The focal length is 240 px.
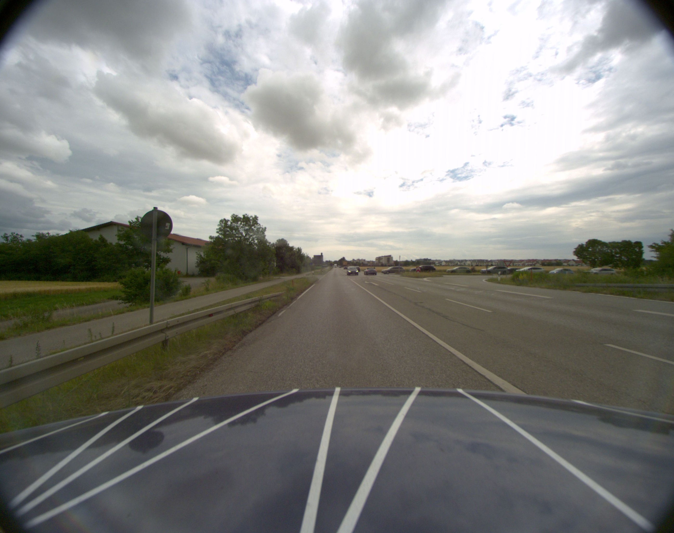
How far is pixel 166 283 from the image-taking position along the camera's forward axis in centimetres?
1303

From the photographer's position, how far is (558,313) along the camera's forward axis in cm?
742

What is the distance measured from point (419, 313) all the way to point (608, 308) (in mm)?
6205

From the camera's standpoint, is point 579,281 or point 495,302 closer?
point 495,302

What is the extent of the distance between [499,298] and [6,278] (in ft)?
167

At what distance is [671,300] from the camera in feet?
27.9

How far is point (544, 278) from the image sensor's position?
15.8m

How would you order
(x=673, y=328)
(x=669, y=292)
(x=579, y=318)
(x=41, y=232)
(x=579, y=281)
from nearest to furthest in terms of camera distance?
(x=673, y=328)
(x=579, y=318)
(x=669, y=292)
(x=579, y=281)
(x=41, y=232)

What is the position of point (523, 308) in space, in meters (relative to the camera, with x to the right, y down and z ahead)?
(6.60, 1.39, 8.44)

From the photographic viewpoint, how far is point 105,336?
21.7 feet

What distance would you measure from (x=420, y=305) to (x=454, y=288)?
7062mm

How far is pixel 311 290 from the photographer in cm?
1689

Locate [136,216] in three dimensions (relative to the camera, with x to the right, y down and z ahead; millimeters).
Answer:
(-29360, -7707, 34456)

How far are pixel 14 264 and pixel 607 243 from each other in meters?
106

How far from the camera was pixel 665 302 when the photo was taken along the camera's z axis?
8775 mm

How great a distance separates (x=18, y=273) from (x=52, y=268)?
316cm

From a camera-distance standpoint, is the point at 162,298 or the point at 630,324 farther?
the point at 162,298

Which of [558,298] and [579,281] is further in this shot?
[579,281]

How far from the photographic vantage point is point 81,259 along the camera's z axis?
98.4 feet

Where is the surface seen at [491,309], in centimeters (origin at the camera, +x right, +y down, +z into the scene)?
(552, 143, 853)

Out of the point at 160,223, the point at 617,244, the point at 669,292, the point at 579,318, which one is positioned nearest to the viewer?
the point at 160,223

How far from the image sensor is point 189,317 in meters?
9.04

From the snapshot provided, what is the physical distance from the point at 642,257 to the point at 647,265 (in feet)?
176
